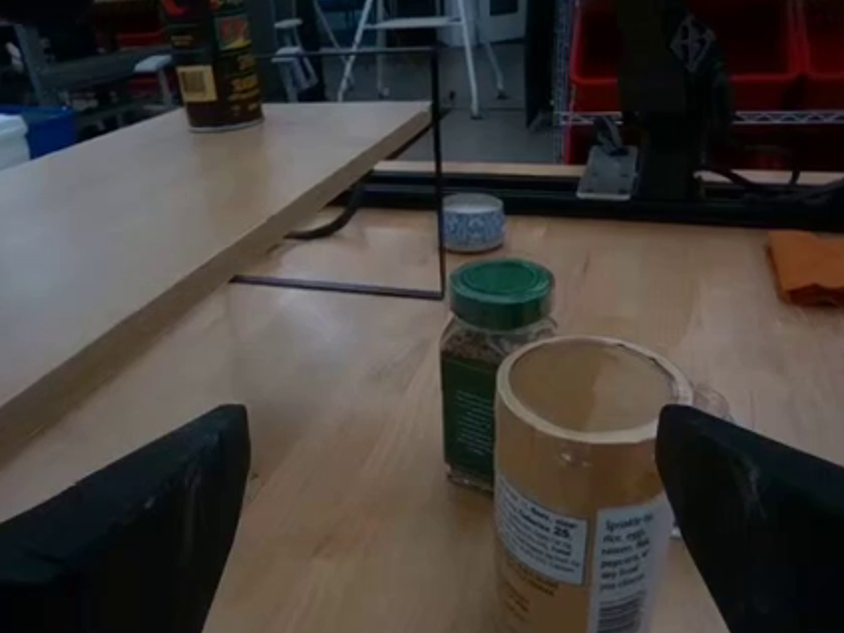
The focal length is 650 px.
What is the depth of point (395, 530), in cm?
30.4
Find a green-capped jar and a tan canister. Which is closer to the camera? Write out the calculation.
Green-capped jar: pixel (502, 287), depth ≈ 27.5 cm
Tan canister: pixel (586, 387), depth ≈ 21.8 cm
Compare the depths: 21.8 < 27.5
Answer: tan canister
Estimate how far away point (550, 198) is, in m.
0.654
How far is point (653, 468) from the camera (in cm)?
18.3
